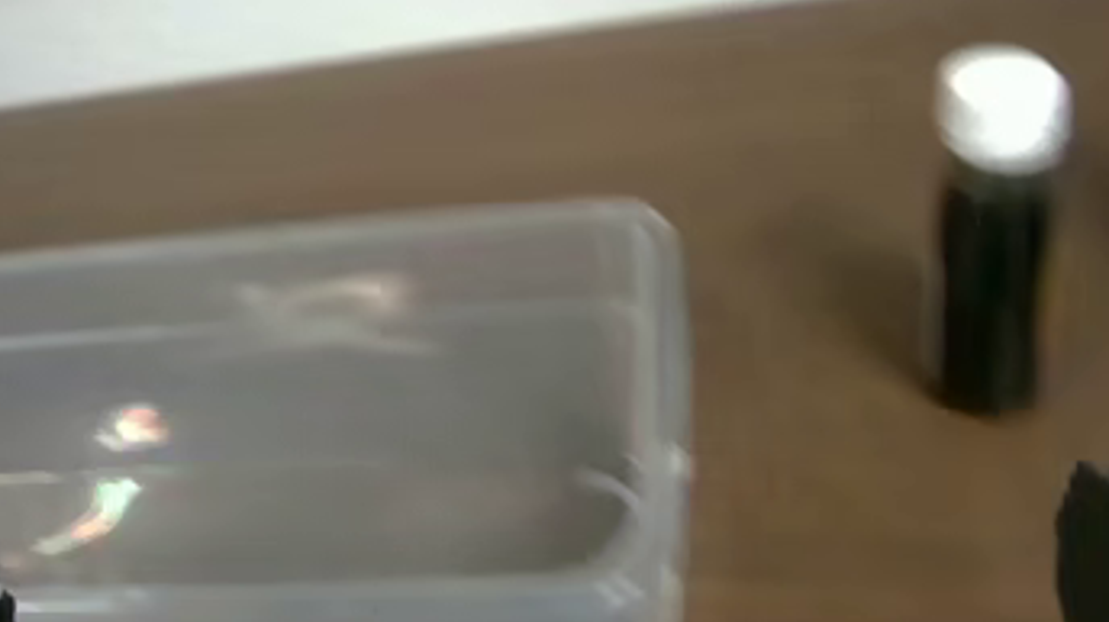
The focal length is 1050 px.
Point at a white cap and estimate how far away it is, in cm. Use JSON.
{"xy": [1004, 95], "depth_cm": 28.7}
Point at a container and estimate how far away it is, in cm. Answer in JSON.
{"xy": [307, 449], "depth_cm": 37.2}
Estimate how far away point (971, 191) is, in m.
0.297
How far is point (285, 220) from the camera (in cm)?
52.3
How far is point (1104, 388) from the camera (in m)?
0.331
